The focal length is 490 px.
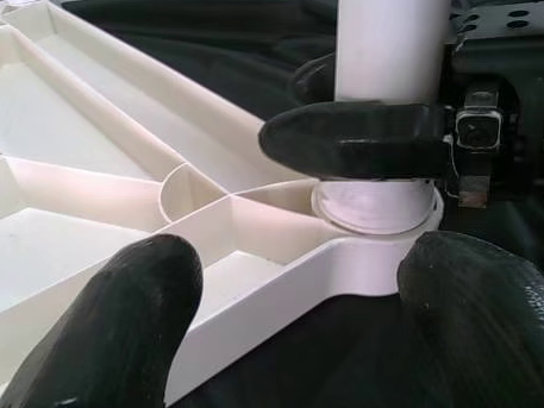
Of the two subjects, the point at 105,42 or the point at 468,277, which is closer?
the point at 468,277

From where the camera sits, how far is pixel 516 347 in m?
0.062

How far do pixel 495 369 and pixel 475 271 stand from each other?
0.050 feet

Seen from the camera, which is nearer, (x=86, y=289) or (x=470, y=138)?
(x=86, y=289)

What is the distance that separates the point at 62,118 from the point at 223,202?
14.3 centimetres

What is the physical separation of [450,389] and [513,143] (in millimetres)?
79

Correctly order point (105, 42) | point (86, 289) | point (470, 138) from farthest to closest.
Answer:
point (105, 42) → point (470, 138) → point (86, 289)

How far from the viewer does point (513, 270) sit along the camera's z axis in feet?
0.235

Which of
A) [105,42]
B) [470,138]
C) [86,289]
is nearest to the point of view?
[86,289]

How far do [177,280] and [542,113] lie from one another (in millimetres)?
100

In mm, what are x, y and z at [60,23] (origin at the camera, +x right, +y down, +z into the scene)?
(-155, -132, 365)

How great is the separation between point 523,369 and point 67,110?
257mm

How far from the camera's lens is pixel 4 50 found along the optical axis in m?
0.319

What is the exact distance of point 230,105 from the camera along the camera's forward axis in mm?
218

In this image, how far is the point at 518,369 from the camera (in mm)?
61

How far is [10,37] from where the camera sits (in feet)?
1.042

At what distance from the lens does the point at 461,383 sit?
73 millimetres

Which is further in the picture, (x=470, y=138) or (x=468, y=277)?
(x=470, y=138)

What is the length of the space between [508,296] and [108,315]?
5.4 centimetres

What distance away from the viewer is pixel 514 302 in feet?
0.215

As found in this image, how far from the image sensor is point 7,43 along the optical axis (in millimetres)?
319

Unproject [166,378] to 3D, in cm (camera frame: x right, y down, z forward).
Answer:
(-1.7, 2.9, 7.9)

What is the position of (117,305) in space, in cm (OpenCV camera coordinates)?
(-2.1, 1.4, 6.7)
